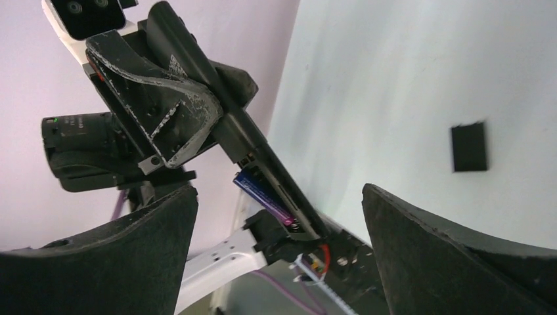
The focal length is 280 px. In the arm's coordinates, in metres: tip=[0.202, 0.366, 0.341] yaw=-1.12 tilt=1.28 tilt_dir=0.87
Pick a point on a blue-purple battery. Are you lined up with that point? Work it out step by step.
Blue-purple battery: at (263, 195)
Going straight down, the gripper lands at: (285, 191)
Error right in the image ≈ -0.016 m
Error up in the image ≈ -0.002 m
Image right, in the arm's axes = (cos(yaw), sin(yaw)) = (cos(-1.12), sin(-1.12)) = (0.436, -0.900)
Image up, in the arm's axes = (-sin(yaw), cos(yaw)) = (0.900, 0.436)
Move = error right × image right + error up × image up = -0.016 × (0.436, -0.900) + (-0.002) × (0.900, 0.436) = (-0.009, 0.014) m
New position = tip + move = (0.202, 0.366) + (-0.009, 0.014) = (0.193, 0.380) m
Distance to move = √((-0.009)² + 0.014²) = 0.017 m
Lined up (within 0.02 m)? 0.017 < 0.02, so yes
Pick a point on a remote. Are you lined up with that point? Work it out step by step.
Remote: at (243, 131)
Going straight down, the gripper lands at: (285, 191)
Error right in the image ≈ -0.005 m
Error up in the image ≈ 0.030 m
Image right, in the arm's axes = (cos(yaw), sin(yaw)) = (cos(-1.12), sin(-1.12)) = (0.436, -0.900)
Image up, in the arm's axes = (-sin(yaw), cos(yaw)) = (0.900, 0.436)
Move = error right × image right + error up × image up = -0.005 × (0.436, -0.900) + 0.030 × (0.900, 0.436) = (0.025, 0.018) m
New position = tip + move = (0.202, 0.366) + (0.025, 0.018) = (0.227, 0.384) m
Distance to move = √(0.025² + 0.018²) = 0.031 m
Lined up (within 0.02 m)? 0.031 ≥ 0.02, so no
